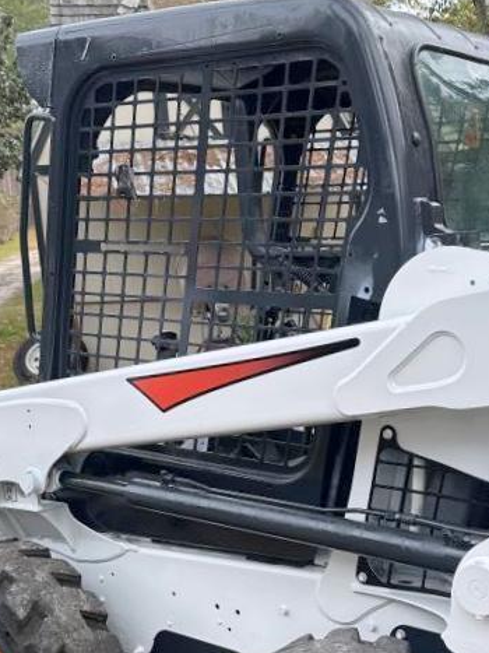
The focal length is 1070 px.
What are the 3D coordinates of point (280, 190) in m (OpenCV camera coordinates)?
(0.09, -0.34, 2.81)

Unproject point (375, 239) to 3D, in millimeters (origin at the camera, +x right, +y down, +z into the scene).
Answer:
(305, -199, 2530)

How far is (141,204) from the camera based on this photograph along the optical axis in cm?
307

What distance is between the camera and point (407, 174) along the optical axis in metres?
2.53

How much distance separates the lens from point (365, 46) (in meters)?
2.57

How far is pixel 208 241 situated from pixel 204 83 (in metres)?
0.40

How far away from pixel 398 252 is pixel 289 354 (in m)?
0.34

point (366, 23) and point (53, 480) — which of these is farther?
point (53, 480)

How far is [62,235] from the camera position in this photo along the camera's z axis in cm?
324

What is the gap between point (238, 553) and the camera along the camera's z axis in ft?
9.48

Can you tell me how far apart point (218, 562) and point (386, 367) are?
850 millimetres

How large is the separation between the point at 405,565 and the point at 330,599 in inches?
9.4

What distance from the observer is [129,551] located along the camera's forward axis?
3.10m

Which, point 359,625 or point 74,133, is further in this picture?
point 74,133

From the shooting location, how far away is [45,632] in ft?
9.59

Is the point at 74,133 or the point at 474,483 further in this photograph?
the point at 74,133

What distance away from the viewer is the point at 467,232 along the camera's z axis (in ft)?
9.02

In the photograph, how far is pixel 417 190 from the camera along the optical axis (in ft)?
8.35

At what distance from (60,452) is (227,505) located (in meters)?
0.57

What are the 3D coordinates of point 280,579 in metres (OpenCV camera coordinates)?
(0.09, 0.66, 2.73)

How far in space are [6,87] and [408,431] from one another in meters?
21.0
